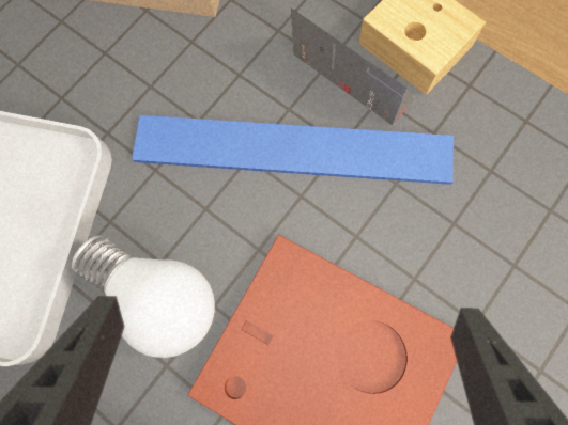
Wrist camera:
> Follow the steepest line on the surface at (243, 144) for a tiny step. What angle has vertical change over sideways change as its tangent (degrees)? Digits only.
0
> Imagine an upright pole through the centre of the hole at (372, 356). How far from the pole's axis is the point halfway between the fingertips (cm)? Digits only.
5
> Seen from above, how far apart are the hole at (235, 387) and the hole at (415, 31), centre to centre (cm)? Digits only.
25
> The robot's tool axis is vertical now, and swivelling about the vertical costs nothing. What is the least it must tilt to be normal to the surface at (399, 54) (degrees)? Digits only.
89
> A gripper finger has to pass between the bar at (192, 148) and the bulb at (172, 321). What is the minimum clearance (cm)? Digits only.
6
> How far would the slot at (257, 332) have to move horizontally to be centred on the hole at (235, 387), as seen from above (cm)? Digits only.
3
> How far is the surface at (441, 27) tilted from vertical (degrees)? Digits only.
90
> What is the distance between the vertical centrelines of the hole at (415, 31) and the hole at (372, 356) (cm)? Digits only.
21
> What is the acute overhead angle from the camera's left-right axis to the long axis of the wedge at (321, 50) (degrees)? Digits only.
40
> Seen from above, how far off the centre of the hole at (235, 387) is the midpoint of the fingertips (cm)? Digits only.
5
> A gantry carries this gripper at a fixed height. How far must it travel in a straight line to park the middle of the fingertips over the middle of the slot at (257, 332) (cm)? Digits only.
3
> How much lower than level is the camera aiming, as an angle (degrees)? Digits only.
76
